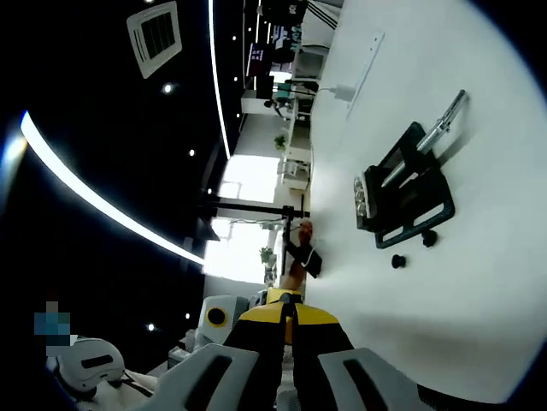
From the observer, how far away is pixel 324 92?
2.402 ft

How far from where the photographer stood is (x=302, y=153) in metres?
3.874

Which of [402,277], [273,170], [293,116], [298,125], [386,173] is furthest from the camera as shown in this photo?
[273,170]

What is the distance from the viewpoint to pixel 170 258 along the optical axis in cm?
312.9

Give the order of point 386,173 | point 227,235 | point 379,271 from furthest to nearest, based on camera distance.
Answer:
point 227,235, point 379,271, point 386,173

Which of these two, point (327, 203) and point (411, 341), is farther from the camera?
point (327, 203)

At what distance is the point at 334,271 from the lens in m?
0.439

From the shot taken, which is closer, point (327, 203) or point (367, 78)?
point (367, 78)

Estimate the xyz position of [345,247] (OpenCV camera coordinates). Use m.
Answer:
(0.145, 0.069, 0.399)

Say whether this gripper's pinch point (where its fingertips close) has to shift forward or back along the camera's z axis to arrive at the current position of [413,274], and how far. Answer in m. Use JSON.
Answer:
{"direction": "forward", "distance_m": 0.046}

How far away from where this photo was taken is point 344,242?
41.3 centimetres

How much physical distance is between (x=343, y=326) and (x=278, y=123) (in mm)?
6108

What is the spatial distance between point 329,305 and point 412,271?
0.303 meters

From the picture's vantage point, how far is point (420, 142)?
13.7 centimetres

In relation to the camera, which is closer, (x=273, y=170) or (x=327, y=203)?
(x=327, y=203)

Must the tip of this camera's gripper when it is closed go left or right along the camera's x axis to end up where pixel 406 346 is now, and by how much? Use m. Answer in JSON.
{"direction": "right", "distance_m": 0.146}

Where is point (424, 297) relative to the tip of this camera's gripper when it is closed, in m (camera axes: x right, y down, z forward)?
(0.153, 0.028, 0.016)

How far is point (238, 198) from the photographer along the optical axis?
4.869m

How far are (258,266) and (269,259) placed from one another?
1083 millimetres

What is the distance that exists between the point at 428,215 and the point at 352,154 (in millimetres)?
289

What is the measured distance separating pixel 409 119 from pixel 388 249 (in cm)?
19.7

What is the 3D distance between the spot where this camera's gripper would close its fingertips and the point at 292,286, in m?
0.812

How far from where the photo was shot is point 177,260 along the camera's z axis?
3.355m

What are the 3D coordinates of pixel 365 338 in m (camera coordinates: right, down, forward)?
(0.138, 0.203, 0.230)

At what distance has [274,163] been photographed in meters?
5.119

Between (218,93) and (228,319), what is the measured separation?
4336 millimetres

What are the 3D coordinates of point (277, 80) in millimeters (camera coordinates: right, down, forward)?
(-133, -3263, 3458)
